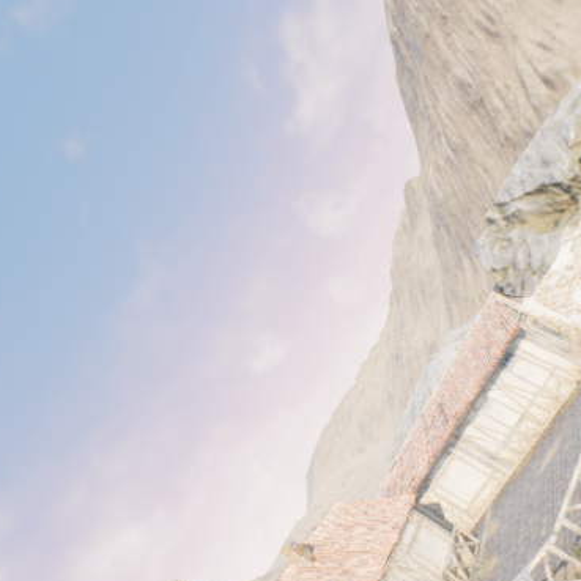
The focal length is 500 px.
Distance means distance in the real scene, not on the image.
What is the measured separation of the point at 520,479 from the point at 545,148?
54.5 feet

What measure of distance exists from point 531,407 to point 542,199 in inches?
467

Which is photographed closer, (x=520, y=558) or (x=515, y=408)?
(x=520, y=558)

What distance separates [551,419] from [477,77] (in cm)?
4713

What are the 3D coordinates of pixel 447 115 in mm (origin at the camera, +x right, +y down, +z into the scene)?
(19367, -21240, 67160)

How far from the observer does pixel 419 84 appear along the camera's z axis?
8127 cm

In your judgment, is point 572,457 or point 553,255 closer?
point 572,457

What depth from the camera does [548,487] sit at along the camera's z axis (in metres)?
16.4

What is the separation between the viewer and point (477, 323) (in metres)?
24.8

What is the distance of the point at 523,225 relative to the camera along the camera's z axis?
29525 mm

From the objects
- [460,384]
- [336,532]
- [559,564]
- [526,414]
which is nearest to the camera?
[559,564]

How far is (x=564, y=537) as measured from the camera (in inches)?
502

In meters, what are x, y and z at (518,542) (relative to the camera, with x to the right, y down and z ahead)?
(7.23, 8.09, 15.85)

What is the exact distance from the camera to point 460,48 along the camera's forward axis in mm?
61152

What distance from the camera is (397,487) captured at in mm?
25479

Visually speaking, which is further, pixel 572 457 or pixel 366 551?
pixel 366 551

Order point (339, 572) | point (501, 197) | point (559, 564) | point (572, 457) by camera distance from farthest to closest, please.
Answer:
1. point (501, 197)
2. point (339, 572)
3. point (572, 457)
4. point (559, 564)

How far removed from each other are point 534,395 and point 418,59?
6809 centimetres

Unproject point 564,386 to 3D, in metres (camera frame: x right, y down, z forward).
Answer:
(11.02, 4.04, 20.98)

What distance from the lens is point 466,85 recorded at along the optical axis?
60.5 metres

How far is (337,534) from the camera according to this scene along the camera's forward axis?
20188 millimetres

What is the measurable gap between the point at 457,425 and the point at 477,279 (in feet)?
155

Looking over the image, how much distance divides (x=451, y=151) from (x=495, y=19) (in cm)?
1712
